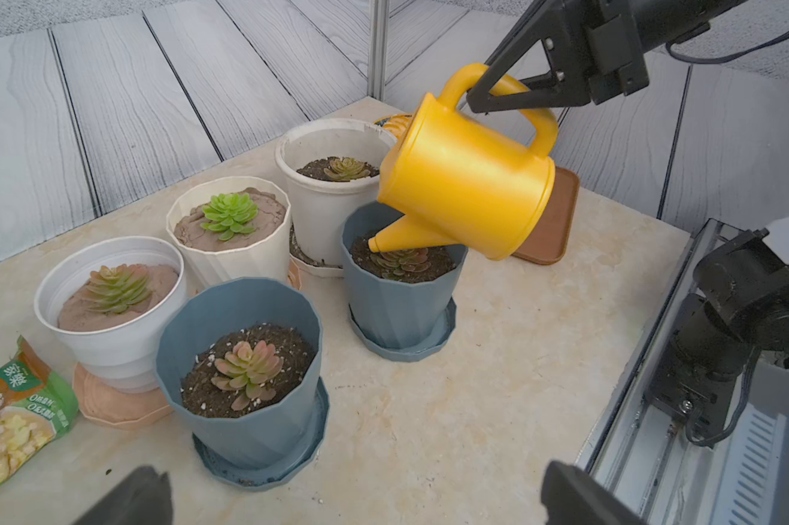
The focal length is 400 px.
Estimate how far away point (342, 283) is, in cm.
54.7
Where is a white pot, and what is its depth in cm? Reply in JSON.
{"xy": [117, 351], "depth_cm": 36.0}
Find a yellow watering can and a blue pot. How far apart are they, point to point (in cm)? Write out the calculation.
Yellow watering can: at (468, 184), depth ≈ 30.7 cm
Blue pot: at (252, 440), depth ≈ 31.5 cm
Offset in the image plane ≈ 25.1 cm
Depth offset = 31.5 - 30.7 = 0.8 cm
Straight-line distance = sqrt(offset in the image plane^2 + depth offset^2) = sqrt(25.1^2 + 0.8^2) = 25.1 cm
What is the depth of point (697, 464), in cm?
39.5
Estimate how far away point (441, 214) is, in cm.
32.4
